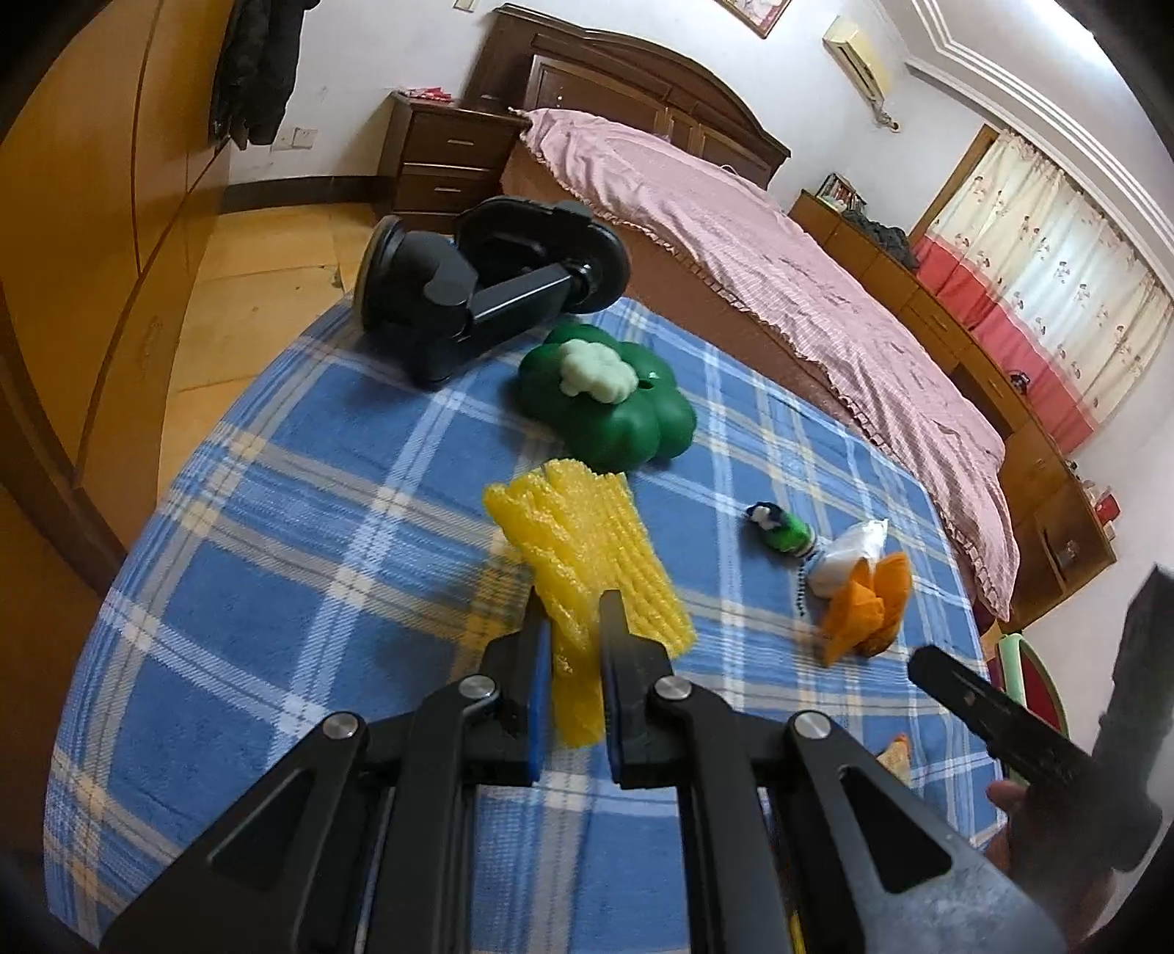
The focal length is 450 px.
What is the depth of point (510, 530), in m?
0.117
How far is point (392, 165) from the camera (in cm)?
119.5
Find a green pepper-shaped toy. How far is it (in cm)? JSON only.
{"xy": [608, 410], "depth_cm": 19.8}
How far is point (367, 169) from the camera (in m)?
1.329
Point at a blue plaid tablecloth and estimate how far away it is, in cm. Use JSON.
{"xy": [293, 587], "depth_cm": 12.5}
